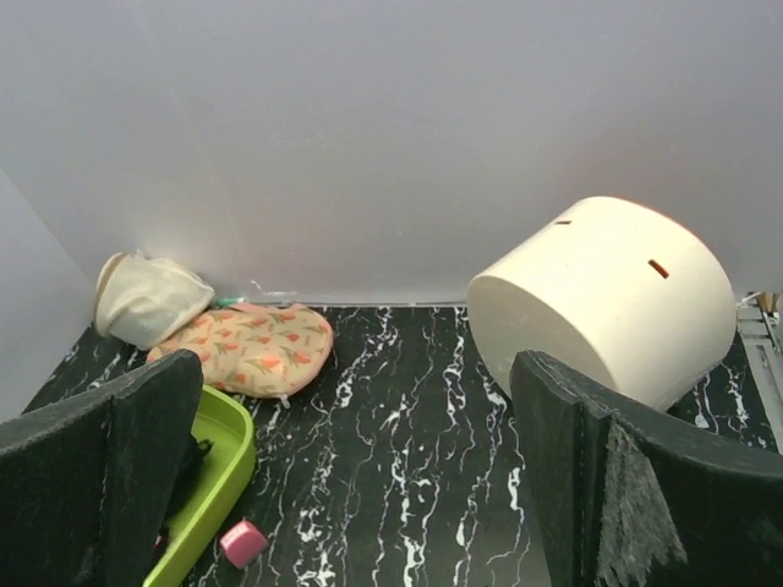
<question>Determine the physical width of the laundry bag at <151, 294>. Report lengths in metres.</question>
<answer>0.159 metres</answer>
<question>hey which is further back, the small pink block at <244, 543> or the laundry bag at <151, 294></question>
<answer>The laundry bag</answer>
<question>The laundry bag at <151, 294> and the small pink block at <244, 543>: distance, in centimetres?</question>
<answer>45.8 centimetres</answer>
